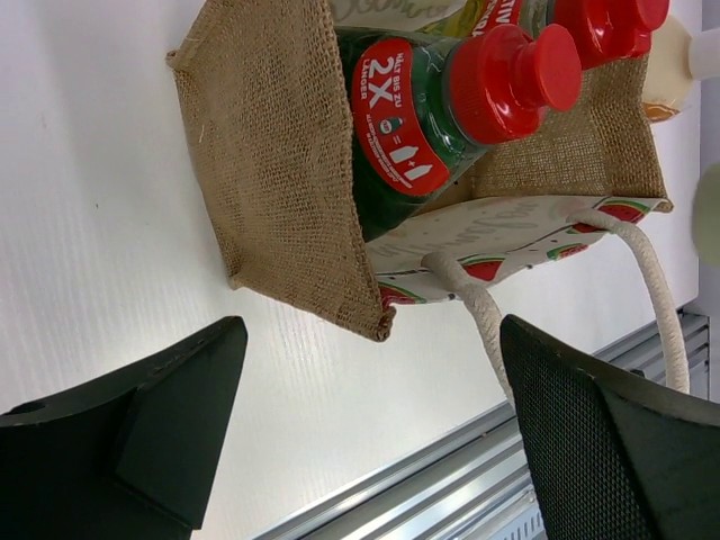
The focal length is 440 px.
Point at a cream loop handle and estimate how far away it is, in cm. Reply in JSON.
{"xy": [443, 264], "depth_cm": 18.1}
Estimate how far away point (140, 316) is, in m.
0.24
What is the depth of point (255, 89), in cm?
17.2
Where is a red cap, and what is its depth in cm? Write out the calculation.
Position in the image: (506, 75)
Endpoints: (450, 101), (579, 58)
Apparent size = sqrt((579 - 450)^2 + (101 - 58)^2) = 136 px
Real size: about 3.3 cm
Depth = focal length * real size / apparent size = 440 * 3.3 / 136 = 10.7 cm
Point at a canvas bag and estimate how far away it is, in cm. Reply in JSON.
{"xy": [255, 64], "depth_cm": 16.7}
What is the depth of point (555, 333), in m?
0.46
